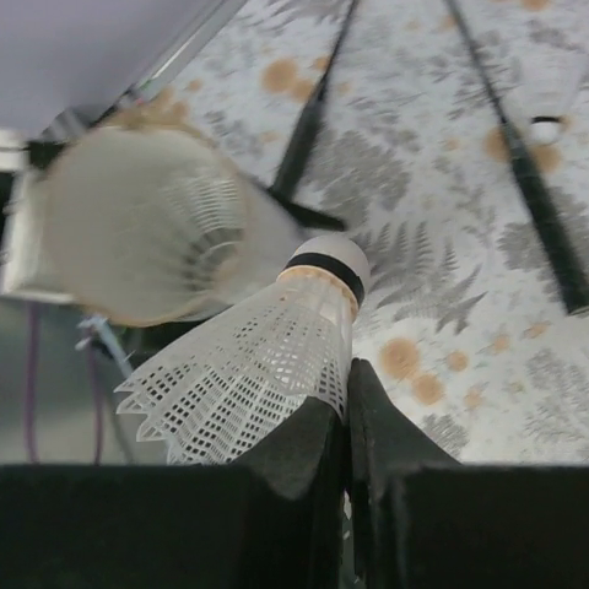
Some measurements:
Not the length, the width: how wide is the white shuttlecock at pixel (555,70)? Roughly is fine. 5 centimetres
